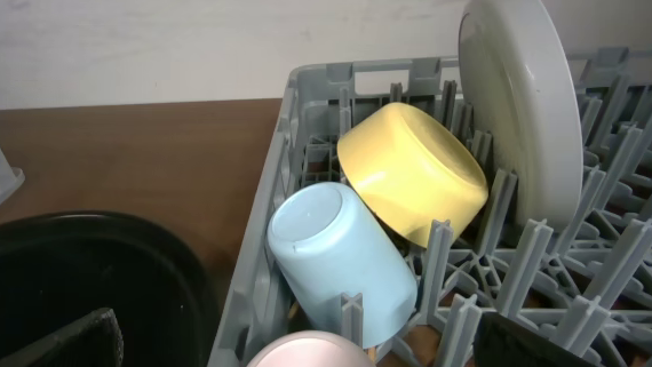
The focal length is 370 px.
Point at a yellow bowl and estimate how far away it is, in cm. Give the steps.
Location: (414, 173)
Opposite edges: (362, 122), (465, 225)
Size in the image = √((465 − 362)² + (225 − 122)²) = 146 px
Real size ≈ 10.2 cm
Distance = focal length × real size / size in the image = 370 × 10.2 / 146 = 25.8 cm
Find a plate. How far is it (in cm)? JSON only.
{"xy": [513, 63], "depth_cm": 20.2}
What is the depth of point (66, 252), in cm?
35.8
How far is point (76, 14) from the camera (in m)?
0.580
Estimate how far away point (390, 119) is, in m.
0.256
